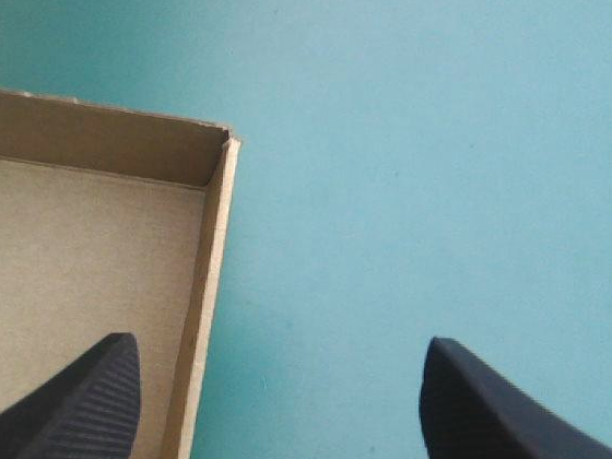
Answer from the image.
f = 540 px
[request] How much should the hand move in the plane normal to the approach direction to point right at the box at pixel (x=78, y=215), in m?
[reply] left: 0.116 m, down: 0.029 m
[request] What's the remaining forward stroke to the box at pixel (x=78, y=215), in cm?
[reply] approx. 19.2 cm
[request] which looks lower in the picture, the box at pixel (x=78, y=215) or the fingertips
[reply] the fingertips
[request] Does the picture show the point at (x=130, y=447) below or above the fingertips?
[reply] below
